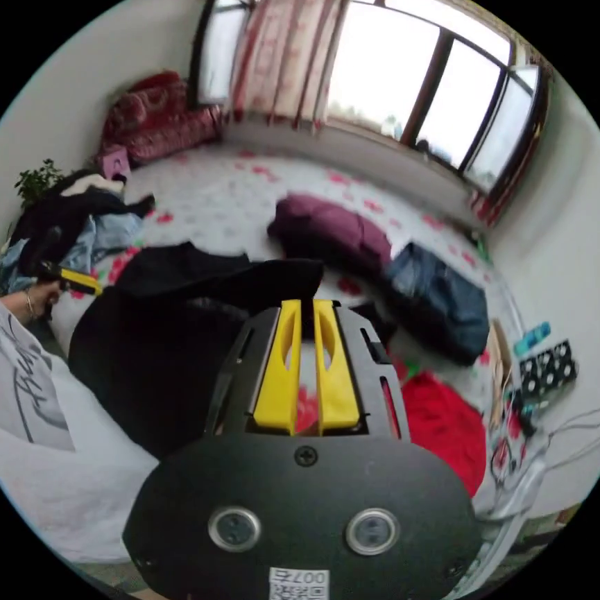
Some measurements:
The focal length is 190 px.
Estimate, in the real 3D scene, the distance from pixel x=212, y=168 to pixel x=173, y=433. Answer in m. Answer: Straight line: 1.68 m.
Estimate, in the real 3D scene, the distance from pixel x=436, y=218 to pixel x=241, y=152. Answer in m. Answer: Straight line: 2.12 m.
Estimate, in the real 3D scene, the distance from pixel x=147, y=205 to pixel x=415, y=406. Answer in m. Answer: Straight line: 1.42 m.
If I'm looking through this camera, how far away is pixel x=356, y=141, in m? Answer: Somewhere near 1.50 m.
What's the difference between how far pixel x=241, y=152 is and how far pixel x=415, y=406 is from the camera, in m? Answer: 1.19 m behind.
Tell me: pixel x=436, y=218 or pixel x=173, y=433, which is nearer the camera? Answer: Pixel x=173, y=433 is in front.
